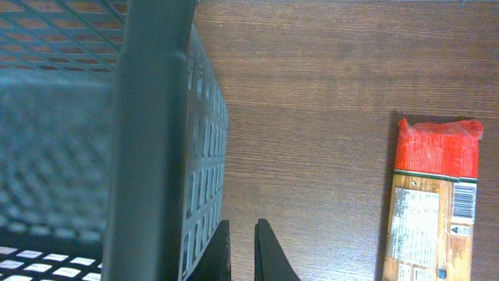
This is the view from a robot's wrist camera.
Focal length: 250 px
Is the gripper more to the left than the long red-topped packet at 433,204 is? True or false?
True
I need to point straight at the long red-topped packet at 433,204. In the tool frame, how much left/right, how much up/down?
20.3 cm to the right, then 10.8 cm down
